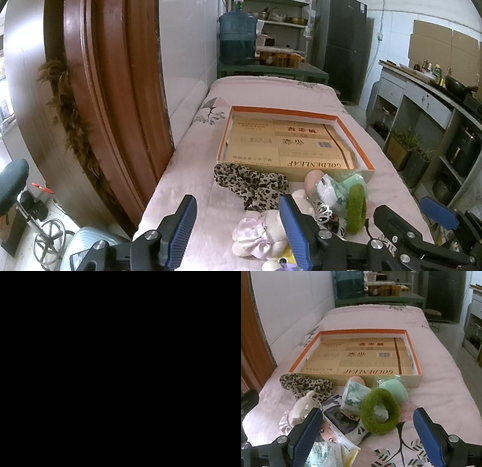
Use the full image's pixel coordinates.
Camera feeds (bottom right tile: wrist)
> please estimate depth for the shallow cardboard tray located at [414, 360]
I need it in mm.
about 332 millimeters
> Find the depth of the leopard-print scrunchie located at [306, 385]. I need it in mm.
about 284 millimeters
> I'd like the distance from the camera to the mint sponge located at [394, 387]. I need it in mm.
about 253 millimeters
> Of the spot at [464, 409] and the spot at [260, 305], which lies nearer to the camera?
the spot at [464, 409]
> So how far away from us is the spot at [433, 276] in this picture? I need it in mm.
about 1638 millimeters
